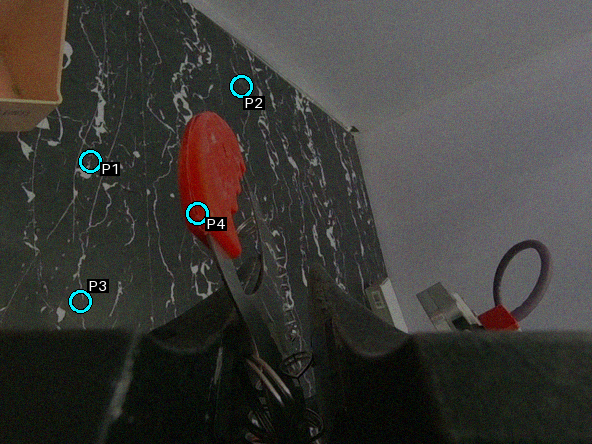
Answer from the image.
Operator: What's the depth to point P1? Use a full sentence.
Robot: The depth at point P1 is 28.7 cm.
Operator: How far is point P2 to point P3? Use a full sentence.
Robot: The real-world distance between point P2 and point P3 is approximately 37.8 cm.
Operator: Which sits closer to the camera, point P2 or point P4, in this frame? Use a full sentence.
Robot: In the comparison between point P2 and point P4, the closer to the camera is point P4.
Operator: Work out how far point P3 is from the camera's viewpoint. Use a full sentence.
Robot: Looking through the camera, point P3 is about 24.8 cm away.
